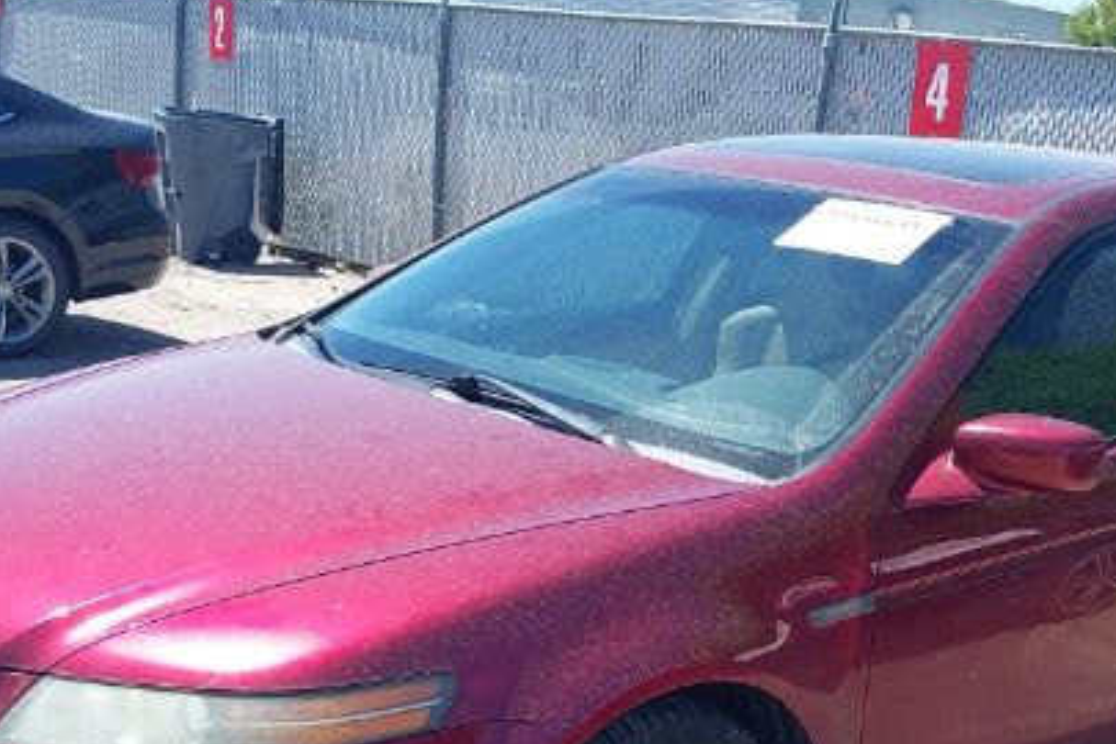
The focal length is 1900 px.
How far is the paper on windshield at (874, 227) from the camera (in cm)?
412.1
